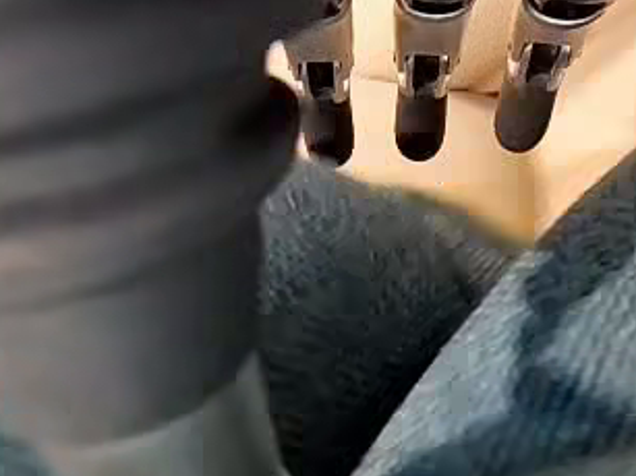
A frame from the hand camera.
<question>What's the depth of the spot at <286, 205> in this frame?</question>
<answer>14.2 cm.</answer>
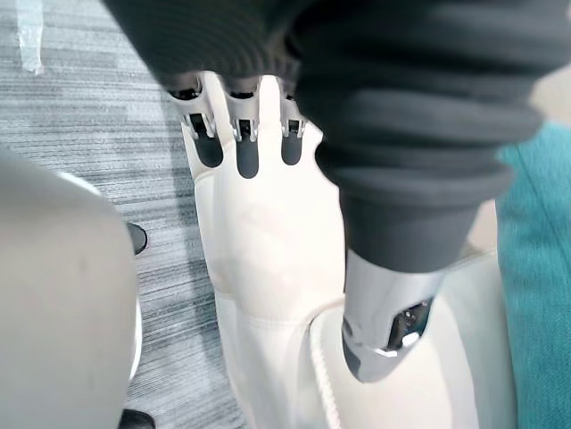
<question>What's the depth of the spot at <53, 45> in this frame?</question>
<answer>51.2 cm.</answer>
